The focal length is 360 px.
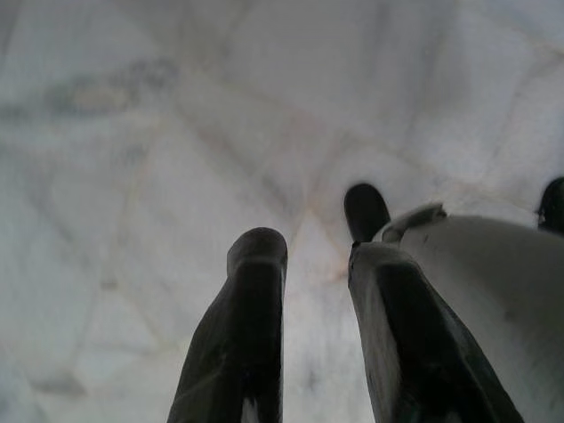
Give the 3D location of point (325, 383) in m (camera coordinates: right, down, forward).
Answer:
(0.082, 0.325, 0.685)

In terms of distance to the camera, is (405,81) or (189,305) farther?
(189,305)

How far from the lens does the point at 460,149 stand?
0.623 meters

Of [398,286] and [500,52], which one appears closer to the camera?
[398,286]

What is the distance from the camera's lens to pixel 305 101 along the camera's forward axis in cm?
63.4

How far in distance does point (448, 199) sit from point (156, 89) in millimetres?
559

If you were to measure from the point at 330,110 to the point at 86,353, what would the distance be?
0.667 m

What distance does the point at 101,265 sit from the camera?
27.62 inches

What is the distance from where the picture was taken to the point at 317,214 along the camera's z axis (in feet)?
2.144

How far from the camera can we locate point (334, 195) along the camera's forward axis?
647 millimetres

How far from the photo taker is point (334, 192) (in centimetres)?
64.7

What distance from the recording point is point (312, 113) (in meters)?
0.635

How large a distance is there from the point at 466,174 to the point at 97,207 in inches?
26.69

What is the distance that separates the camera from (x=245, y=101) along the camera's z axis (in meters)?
0.644

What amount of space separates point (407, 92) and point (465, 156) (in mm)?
150

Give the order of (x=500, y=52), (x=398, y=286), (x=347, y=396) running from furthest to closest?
(x=347, y=396), (x=500, y=52), (x=398, y=286)

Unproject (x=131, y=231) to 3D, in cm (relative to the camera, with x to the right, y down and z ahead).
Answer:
(-28.5, 3.9, 68.9)

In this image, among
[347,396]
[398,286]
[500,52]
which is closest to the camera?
[398,286]

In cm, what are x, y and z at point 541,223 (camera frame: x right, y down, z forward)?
(44.1, 2.0, 60.9)

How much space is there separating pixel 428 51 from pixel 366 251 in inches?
24.97

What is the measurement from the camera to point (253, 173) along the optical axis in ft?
2.151

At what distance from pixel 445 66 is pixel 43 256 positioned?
82.3 centimetres

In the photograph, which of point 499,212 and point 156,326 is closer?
point 499,212
